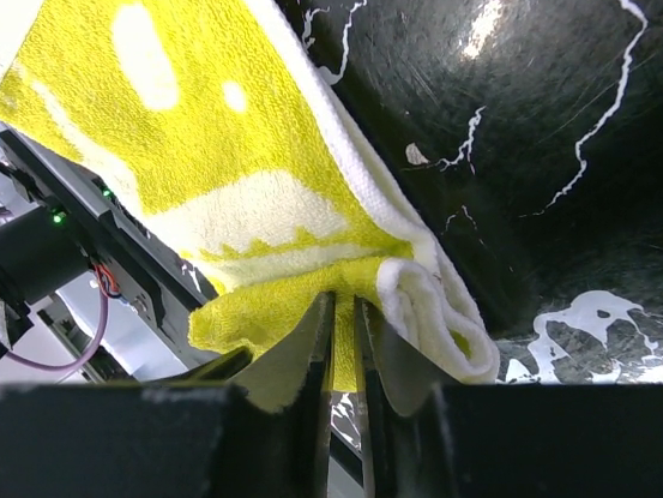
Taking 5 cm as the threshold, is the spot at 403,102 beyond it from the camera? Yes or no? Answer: yes
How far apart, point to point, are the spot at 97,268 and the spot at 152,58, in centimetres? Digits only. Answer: 29.0
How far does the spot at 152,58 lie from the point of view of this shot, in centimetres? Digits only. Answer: 15.4
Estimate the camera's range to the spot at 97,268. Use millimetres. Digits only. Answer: 397
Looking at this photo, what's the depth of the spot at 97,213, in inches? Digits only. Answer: 14.0
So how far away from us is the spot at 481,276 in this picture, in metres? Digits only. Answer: 0.123
